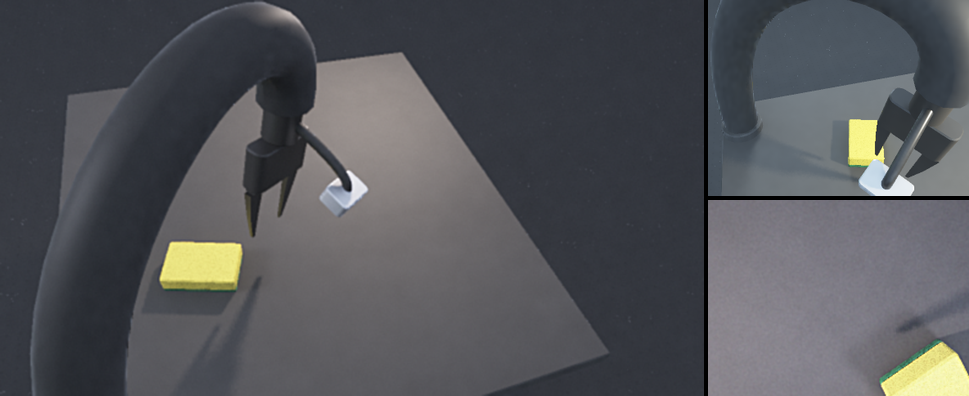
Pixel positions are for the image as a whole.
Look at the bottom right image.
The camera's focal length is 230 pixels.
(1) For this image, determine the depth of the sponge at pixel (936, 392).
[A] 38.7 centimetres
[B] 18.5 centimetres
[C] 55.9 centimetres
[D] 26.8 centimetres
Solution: B
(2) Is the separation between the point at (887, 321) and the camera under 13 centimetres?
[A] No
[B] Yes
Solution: A
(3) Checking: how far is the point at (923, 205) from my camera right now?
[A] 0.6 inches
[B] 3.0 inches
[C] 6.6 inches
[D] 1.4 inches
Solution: C
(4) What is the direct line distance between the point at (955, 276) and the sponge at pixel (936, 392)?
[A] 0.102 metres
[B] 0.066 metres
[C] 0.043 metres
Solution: A
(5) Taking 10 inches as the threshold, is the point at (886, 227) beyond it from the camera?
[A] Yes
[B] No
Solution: B
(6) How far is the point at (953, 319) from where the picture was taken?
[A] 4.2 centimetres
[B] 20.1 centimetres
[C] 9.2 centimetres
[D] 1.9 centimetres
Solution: B
